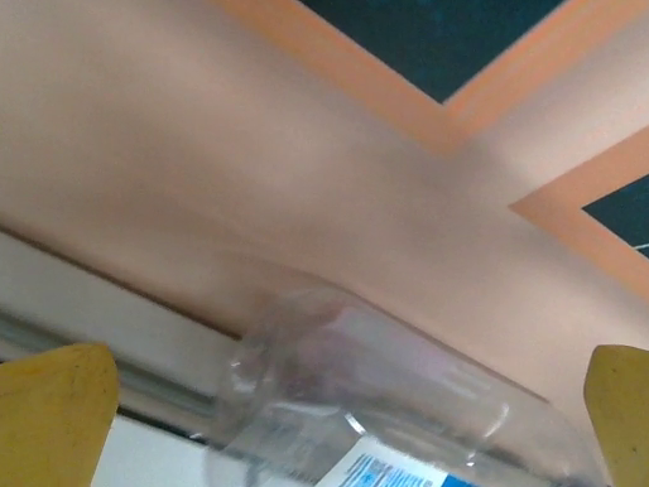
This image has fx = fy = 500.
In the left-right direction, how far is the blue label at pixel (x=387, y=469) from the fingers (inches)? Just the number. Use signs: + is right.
0.4
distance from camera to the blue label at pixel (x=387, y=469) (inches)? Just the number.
4.8
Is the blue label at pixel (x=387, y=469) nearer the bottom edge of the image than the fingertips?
yes
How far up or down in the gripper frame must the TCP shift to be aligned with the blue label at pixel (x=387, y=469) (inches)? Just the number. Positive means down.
1.7
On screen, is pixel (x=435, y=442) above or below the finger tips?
below
